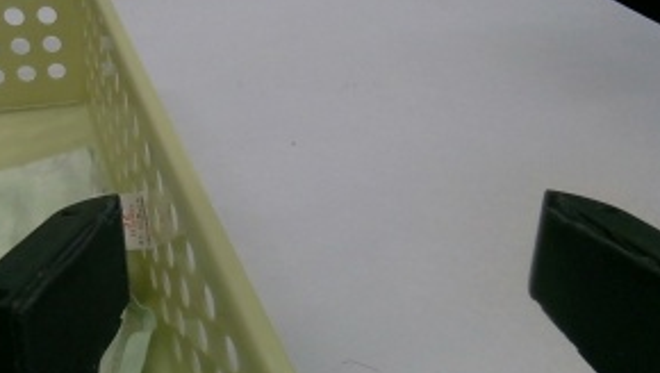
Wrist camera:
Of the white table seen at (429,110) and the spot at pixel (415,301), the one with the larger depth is the white table seen at (429,110).
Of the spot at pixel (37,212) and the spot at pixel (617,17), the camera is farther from the spot at pixel (617,17).
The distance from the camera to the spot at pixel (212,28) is 14.6 inches.
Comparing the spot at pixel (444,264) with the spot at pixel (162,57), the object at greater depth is the spot at pixel (162,57).
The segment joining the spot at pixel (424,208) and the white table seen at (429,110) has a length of 3.9 inches.
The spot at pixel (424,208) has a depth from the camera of 10.7 inches.
